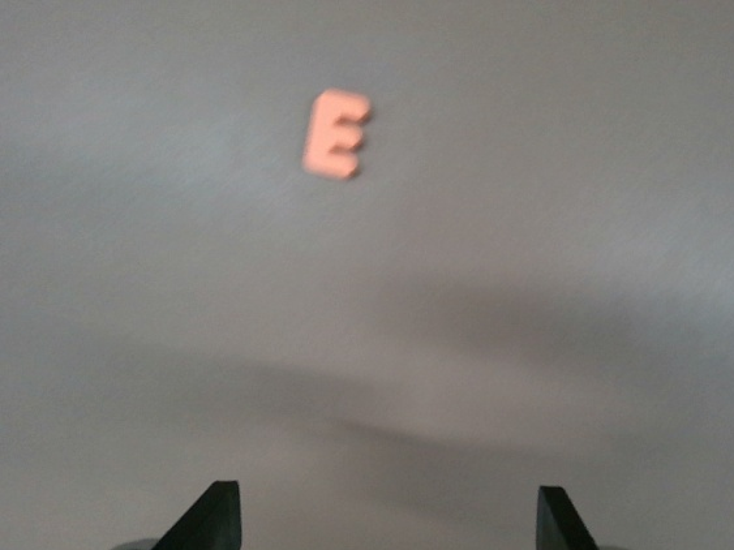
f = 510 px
Prompt: how long is the thing, the orange letter
(in cm) Round it. Leave out the unit.
Response: 3

Prompt: The orange letter: how wide in cm? Round it. Leave out the unit.
Response: 2

Prompt: How far is the orange letter from where the picture was taken in cm? Round it. Leave out the unit.
Response: 21

